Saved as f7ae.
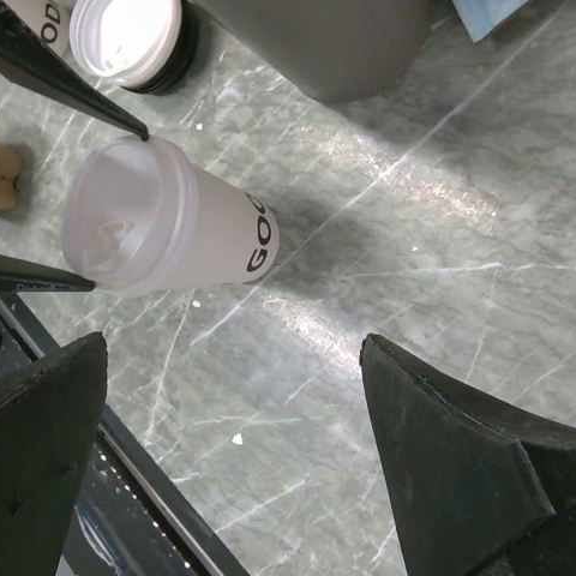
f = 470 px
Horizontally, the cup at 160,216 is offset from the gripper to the left.
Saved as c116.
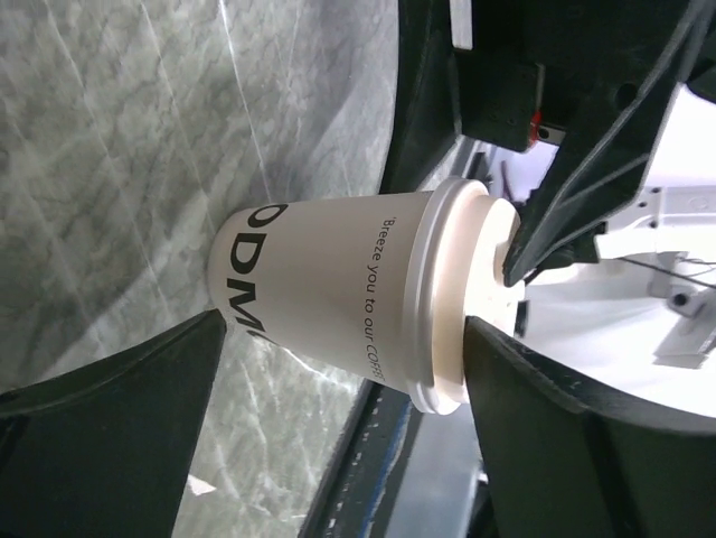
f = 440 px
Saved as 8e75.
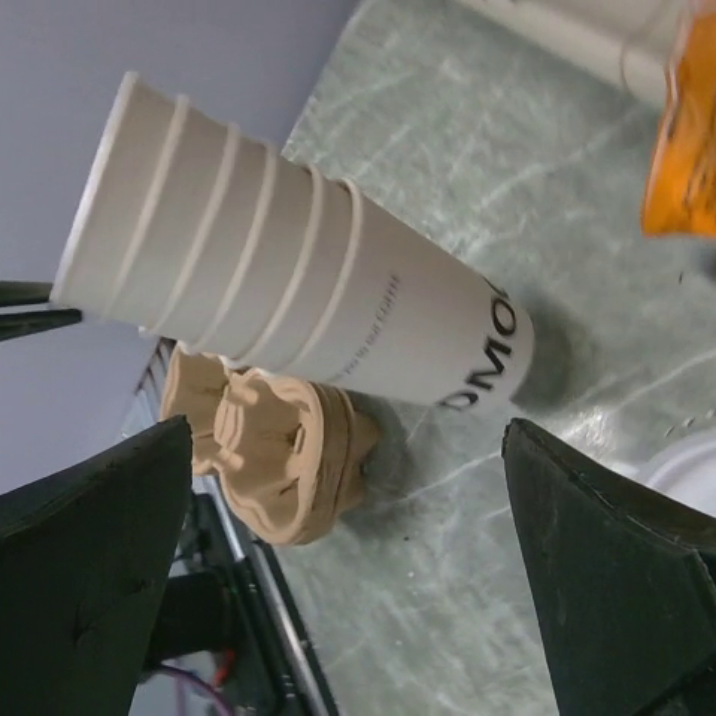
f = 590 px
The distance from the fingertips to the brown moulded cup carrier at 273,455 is 11 in.
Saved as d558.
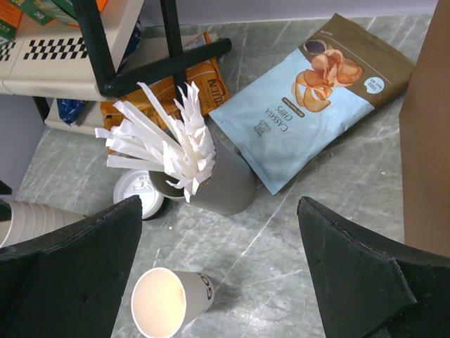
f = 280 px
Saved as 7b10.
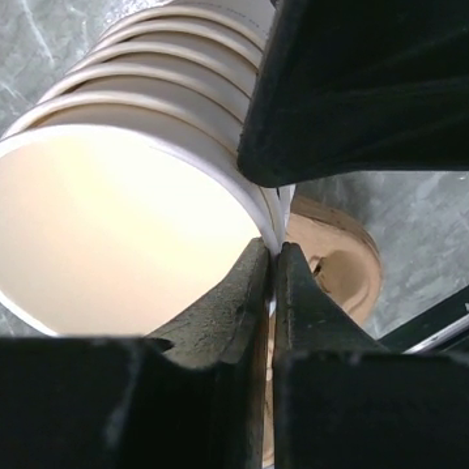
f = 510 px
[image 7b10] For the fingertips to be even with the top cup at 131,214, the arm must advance 1 in.
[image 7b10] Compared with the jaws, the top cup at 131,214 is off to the left.
